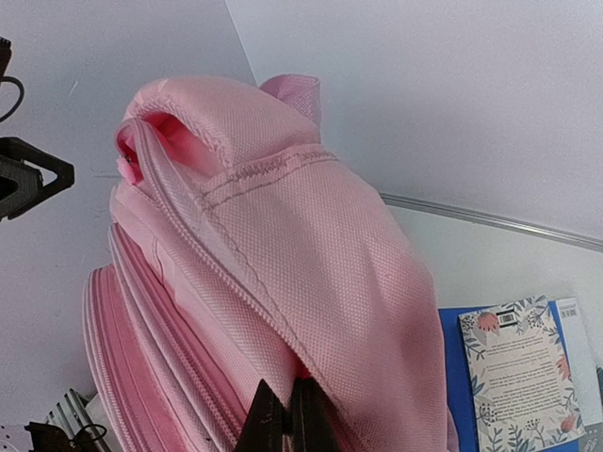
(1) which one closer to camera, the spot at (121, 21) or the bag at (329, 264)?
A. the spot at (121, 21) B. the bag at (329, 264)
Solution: B
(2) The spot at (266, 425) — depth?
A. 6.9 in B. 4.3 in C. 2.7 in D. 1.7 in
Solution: C
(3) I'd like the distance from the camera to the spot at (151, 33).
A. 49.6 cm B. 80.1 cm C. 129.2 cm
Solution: A
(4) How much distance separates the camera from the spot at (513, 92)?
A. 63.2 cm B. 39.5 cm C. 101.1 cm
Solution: B
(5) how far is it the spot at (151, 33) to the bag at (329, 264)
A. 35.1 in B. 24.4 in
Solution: B
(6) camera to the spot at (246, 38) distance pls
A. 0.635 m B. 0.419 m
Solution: A
